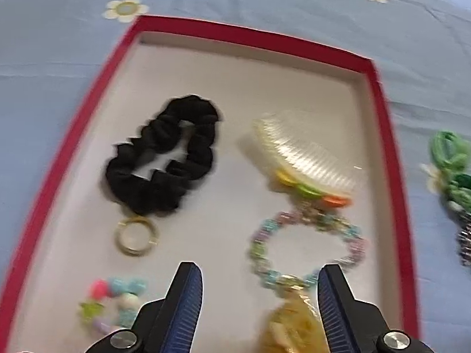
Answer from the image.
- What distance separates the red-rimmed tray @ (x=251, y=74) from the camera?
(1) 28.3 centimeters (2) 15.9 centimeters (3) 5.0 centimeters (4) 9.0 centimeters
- (1)
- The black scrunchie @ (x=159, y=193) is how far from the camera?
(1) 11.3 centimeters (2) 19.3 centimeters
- (2)
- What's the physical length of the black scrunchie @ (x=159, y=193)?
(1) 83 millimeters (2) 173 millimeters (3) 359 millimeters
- (1)
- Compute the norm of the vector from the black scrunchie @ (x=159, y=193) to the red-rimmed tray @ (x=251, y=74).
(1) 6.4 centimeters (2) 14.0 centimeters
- (2)
